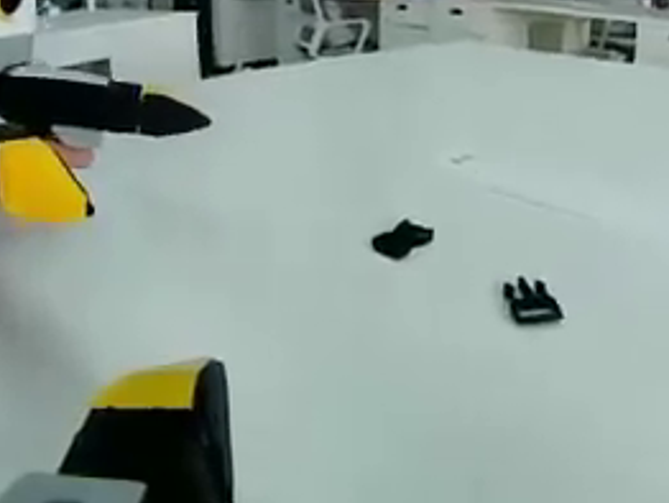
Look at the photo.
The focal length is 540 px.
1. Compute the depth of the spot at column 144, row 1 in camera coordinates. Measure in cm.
around 527.8 centimetres
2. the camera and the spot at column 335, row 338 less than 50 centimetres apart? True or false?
true
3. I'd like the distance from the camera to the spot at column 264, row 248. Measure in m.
around 0.288 metres
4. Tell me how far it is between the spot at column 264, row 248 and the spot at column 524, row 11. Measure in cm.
around 263.8 centimetres
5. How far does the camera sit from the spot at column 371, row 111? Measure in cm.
around 53.1 centimetres
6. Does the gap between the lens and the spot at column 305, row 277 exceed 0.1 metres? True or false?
true
